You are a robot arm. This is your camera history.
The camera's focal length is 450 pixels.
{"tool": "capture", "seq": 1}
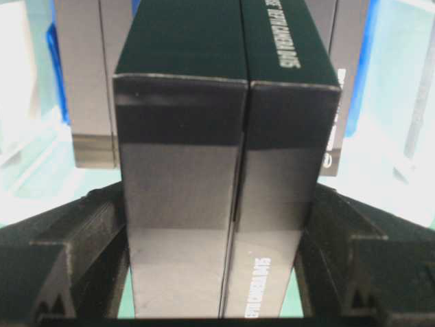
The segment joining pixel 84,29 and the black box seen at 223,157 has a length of 230 mm.
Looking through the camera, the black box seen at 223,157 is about 110 mm away.
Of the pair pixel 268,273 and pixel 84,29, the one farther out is pixel 84,29.
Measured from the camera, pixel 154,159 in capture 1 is 108 mm away.
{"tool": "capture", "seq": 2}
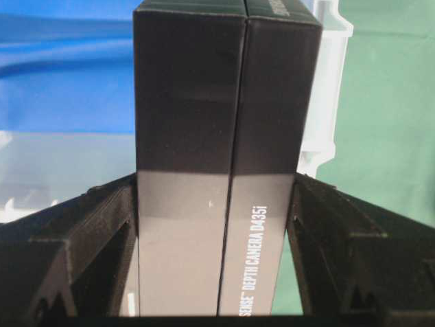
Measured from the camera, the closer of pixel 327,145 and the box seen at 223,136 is the box seen at 223,136.
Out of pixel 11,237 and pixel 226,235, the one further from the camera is pixel 226,235.
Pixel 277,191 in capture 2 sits 146 mm from the camera.
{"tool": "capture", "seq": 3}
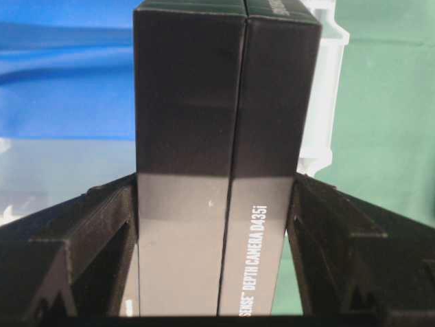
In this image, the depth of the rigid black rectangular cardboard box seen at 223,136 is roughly 136 mm.
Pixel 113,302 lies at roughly 120 mm from the camera.
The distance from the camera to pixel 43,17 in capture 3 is 383 mm.
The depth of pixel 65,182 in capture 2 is 453 mm.
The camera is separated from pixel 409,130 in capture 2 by 451 mm.
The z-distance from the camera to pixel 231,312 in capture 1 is 149 mm.
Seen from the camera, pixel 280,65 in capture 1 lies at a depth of 102 mm.
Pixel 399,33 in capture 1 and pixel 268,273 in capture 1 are 280 mm apart.
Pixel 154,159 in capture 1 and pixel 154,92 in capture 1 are 19 mm apart.
